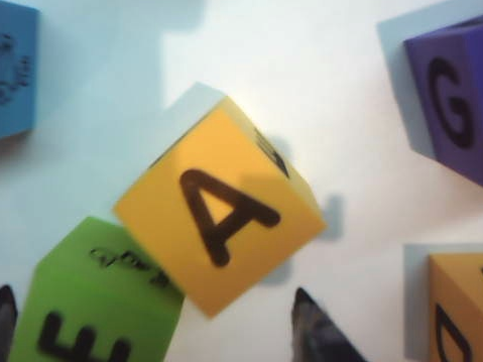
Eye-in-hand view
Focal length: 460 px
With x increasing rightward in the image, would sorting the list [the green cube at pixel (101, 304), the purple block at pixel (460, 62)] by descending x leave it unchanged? No
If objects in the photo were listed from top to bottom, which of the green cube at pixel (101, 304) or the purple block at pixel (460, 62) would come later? The green cube
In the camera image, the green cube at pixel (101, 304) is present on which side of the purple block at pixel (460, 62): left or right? Left
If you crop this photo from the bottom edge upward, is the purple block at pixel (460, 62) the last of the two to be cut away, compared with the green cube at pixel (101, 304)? Yes
